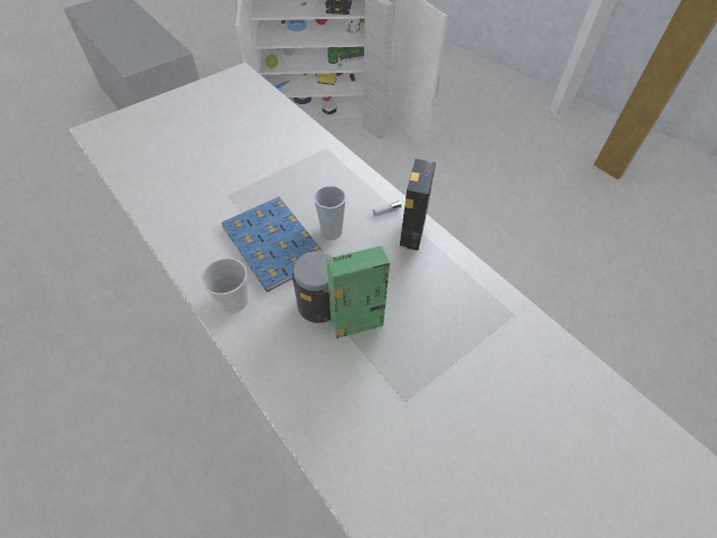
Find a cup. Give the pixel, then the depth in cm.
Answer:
(331, 215), 94.7 cm

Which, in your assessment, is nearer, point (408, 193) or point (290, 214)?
point (408, 193)

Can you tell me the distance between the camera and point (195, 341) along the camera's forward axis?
1.83 metres

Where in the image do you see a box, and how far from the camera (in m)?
(357, 290), 0.768 m

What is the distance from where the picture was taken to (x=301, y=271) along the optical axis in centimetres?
81.6

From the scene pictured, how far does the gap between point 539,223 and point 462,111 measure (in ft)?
2.98

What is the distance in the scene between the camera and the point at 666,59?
6.393ft

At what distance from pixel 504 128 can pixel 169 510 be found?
2.41 metres

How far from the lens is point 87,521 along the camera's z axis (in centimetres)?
145.4

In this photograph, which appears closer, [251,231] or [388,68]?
[251,231]

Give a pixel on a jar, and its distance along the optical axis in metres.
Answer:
(313,286), 0.799 metres

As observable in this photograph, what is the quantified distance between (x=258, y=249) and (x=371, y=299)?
1.009 feet

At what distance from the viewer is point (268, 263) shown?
95.9 cm

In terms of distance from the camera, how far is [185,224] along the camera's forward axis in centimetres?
104.3

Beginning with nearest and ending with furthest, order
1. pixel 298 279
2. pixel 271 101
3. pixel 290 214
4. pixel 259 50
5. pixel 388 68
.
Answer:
pixel 298 279 < pixel 290 214 < pixel 271 101 < pixel 388 68 < pixel 259 50

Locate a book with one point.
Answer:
(270, 241)

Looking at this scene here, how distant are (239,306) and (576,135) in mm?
2390

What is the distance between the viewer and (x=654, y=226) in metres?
2.21

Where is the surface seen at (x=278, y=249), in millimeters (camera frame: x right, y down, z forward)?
(-168, -41, 982)

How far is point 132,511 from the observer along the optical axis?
4.828ft

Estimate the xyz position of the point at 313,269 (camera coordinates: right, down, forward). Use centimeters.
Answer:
(-7.9, 0.1, 81.9)
